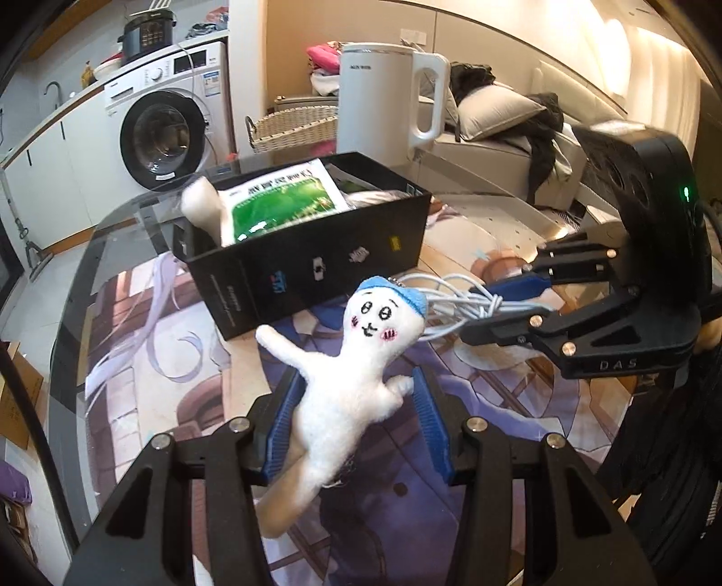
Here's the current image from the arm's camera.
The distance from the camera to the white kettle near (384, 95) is 35 cm.
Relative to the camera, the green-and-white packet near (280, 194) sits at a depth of 18 cm.
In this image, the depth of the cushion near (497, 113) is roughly 98 cm.
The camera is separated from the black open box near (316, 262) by 18 cm.
